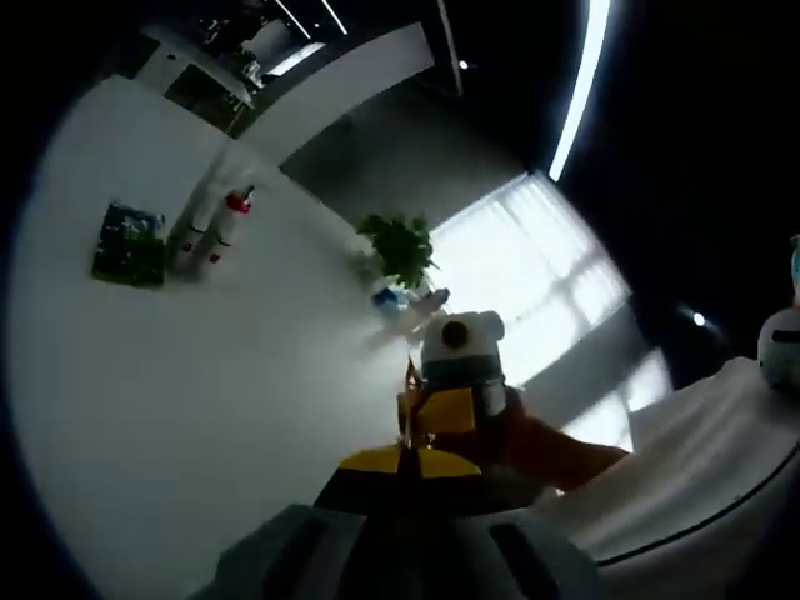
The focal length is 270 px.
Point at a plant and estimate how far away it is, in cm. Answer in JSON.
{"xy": [401, 240], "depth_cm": 109.8}
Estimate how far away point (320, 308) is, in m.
0.619
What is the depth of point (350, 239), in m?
1.384
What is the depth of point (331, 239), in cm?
106.0
